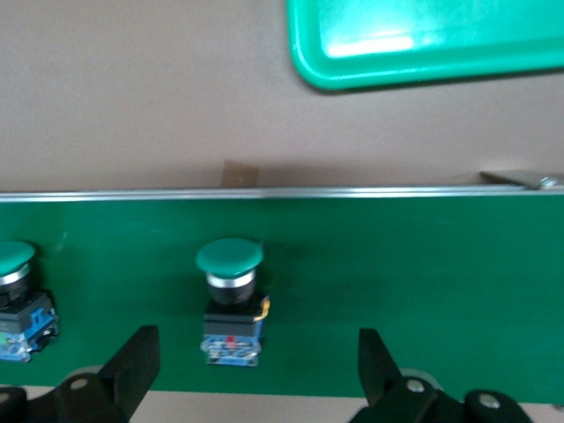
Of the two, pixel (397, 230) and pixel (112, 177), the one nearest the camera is pixel (397, 230).
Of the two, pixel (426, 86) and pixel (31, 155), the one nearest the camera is pixel (426, 86).
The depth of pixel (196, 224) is 9 in.
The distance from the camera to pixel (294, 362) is 9 in.
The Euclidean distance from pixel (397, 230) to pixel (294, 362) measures 5 in.
